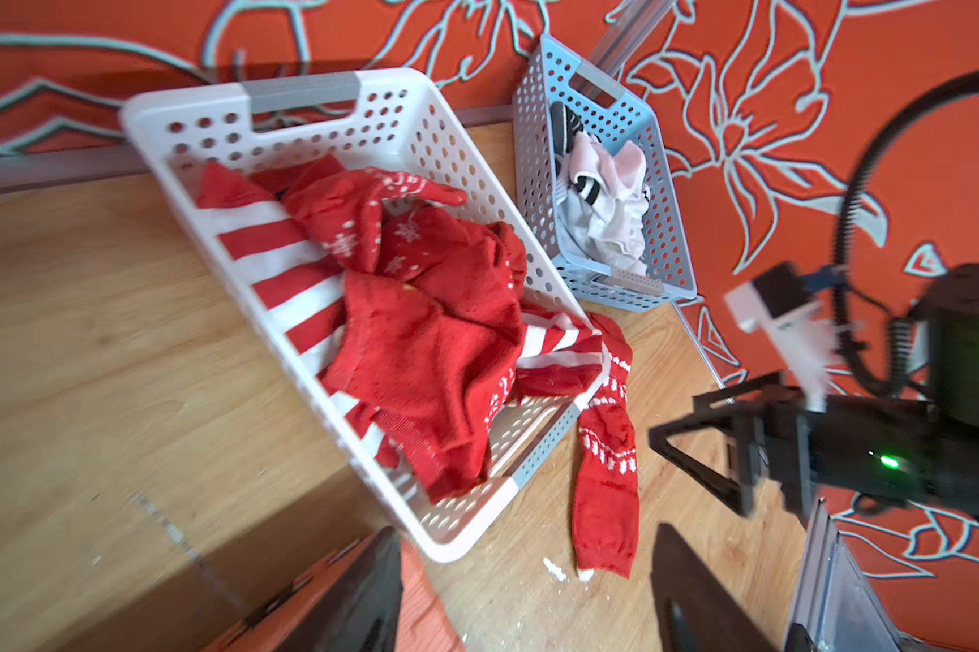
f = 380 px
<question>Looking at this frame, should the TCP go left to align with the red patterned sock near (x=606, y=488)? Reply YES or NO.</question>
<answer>NO.</answer>
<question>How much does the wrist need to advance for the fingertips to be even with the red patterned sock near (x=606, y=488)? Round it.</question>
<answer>Around 21 cm.</answer>
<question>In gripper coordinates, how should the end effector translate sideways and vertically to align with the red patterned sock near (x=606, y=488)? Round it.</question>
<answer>Right by 8 cm; down by 22 cm.</answer>
